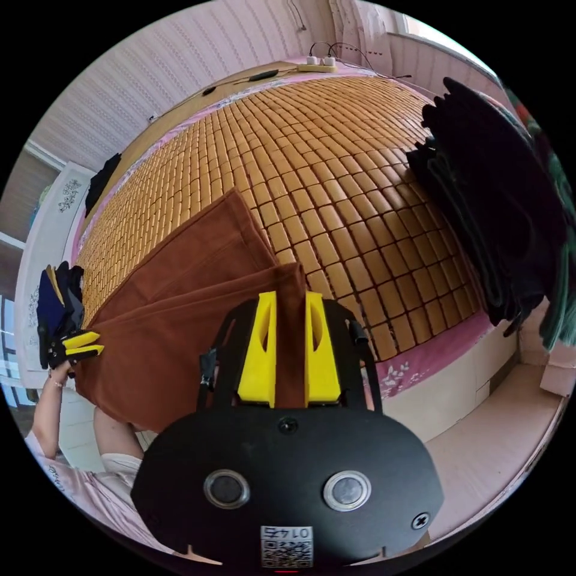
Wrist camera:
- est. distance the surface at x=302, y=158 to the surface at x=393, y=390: 376 millimeters
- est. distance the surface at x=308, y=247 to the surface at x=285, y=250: 30 millimeters
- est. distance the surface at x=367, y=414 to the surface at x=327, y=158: 314 millimeters
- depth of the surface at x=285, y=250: 209 millimeters
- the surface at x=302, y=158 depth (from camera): 227 millimeters
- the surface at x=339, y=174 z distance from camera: 208 millimeters
